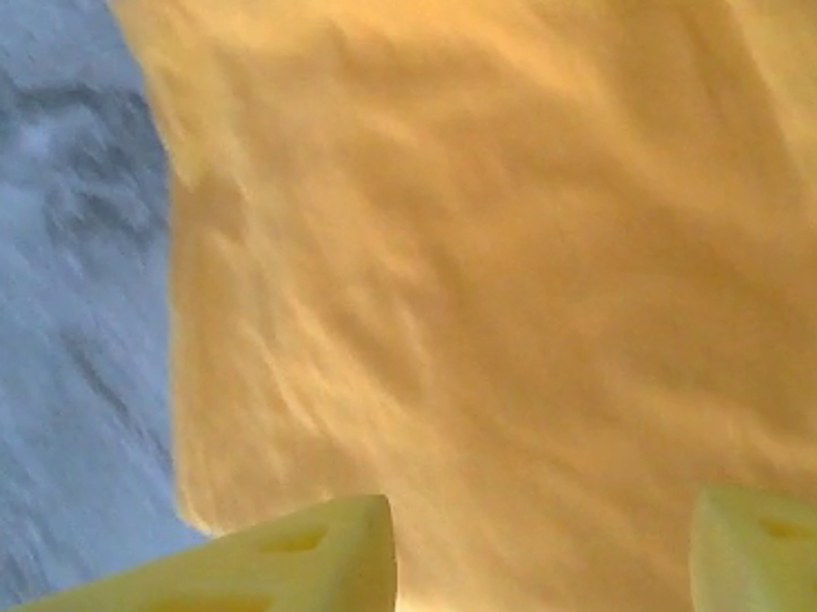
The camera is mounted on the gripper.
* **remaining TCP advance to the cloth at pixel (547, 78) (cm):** 10.8
